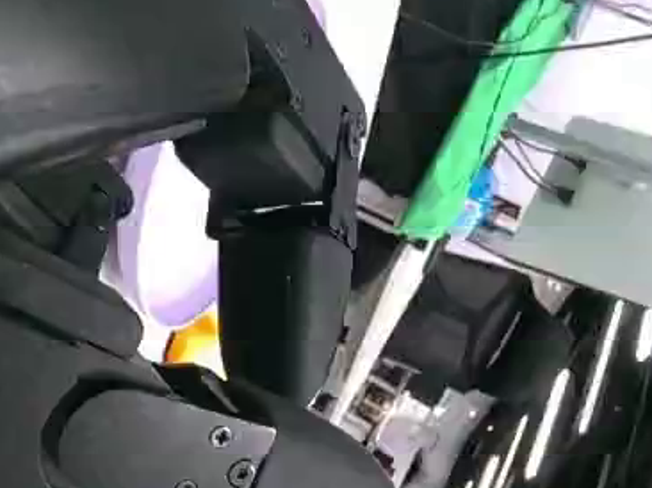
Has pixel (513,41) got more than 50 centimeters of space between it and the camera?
yes
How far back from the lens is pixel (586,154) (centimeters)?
152.5
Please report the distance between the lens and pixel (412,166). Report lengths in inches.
41.1
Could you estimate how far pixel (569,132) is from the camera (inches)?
63.7
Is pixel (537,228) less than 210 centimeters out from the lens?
yes
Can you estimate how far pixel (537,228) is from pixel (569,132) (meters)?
0.310
